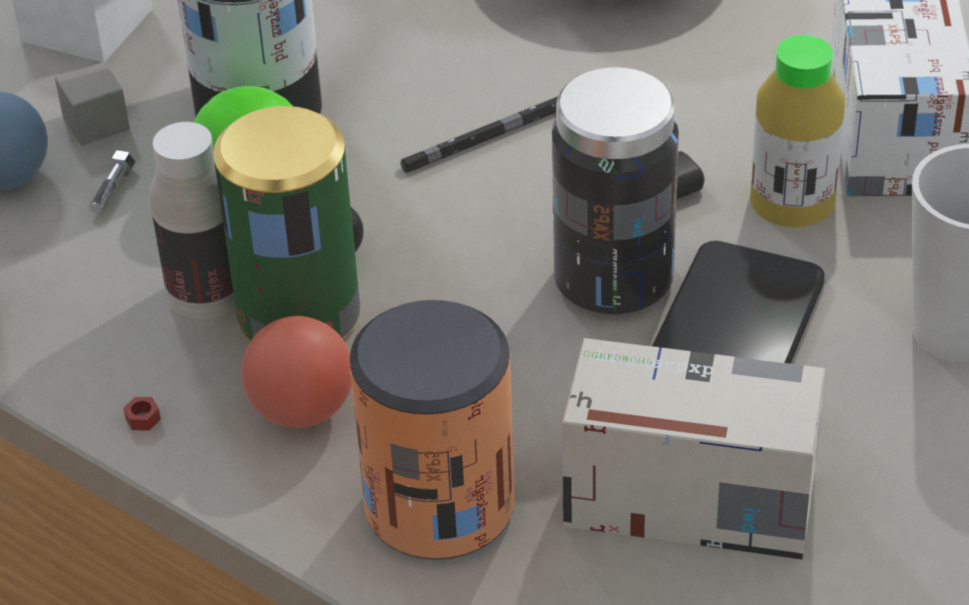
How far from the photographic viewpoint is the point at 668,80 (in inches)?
53.28

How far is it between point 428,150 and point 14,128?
23.5cm

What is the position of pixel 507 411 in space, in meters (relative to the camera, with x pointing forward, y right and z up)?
(1.049, 0.011, -0.051)

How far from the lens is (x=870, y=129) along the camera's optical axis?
4.057 feet

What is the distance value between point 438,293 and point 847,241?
0.228 meters

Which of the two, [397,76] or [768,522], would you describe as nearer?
[768,522]

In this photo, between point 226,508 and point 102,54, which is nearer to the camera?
point 226,508

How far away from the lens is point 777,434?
3.405 feet

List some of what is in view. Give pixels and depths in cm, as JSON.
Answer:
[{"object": "nut", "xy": [140, 407], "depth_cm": 116.3}]

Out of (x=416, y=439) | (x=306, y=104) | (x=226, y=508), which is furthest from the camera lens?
(x=306, y=104)

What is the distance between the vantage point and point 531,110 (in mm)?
1324

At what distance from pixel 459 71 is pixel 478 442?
0.389 meters

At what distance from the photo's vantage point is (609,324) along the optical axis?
3.944ft

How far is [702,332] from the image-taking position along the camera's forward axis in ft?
3.883

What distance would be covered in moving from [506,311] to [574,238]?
2.56 inches

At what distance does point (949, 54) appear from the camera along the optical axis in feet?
4.084

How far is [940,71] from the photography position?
4.048 ft

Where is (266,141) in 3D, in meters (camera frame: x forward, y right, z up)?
(1.130, -0.110, 0.081)
